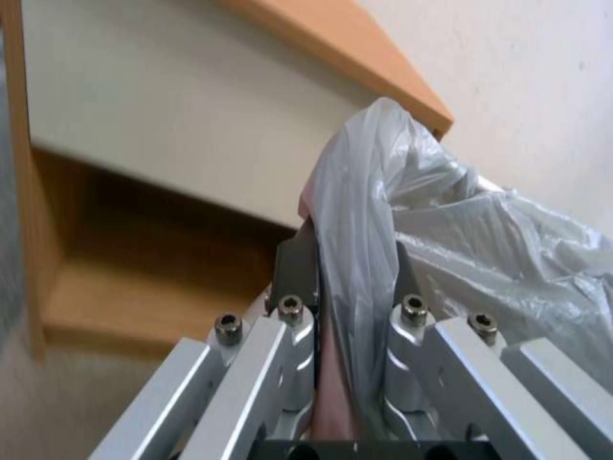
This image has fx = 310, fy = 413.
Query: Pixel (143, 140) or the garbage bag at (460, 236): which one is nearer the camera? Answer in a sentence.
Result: The garbage bag at (460, 236) is the nearer one.
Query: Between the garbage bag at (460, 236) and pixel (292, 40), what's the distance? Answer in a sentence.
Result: They're about 17.7 centimetres apart.
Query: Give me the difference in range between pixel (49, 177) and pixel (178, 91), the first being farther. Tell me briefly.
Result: Around 5.7 centimetres, I think.
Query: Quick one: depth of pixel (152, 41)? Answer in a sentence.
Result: It's 24.8 centimetres away.
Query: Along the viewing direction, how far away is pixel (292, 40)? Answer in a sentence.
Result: Pixel (292, 40) sits about 25.3 centimetres away.
